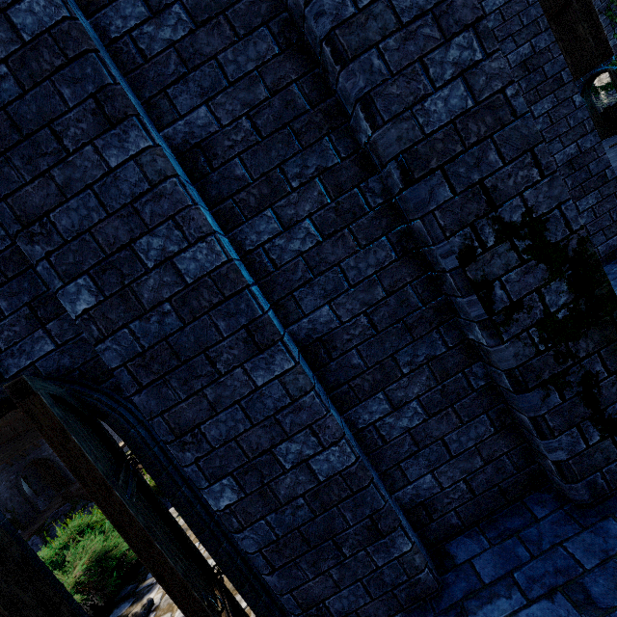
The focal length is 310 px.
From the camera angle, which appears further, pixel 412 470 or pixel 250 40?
pixel 412 470

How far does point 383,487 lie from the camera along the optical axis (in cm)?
219

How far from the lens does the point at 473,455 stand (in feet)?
7.60

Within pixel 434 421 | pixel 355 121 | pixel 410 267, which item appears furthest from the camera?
pixel 434 421

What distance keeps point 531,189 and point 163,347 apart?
236 centimetres

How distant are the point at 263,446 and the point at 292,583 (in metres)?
1.00

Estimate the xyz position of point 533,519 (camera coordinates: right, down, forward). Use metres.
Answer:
(1.62, 1.51, 2.22)

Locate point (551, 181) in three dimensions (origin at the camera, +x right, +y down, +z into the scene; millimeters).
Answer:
(1425, -742, 1806)

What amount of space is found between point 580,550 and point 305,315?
227 cm

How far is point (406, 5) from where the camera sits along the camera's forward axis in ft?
5.46

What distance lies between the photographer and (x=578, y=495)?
2080 millimetres

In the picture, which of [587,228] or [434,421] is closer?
[434,421]

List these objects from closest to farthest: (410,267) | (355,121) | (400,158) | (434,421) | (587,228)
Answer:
(400,158) < (355,121) < (410,267) < (434,421) < (587,228)

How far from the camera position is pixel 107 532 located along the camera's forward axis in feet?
16.0

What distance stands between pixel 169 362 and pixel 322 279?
110 centimetres

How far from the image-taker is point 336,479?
1.99 metres

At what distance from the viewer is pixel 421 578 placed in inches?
82.6

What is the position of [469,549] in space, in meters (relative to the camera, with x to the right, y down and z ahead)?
(1.18, 1.78, 2.28)

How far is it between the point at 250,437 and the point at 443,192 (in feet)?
6.17

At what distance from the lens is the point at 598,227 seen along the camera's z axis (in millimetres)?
4664

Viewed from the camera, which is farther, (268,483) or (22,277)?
(22,277)

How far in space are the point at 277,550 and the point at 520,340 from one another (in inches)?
81.5

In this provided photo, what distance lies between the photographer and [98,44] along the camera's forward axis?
1.76m
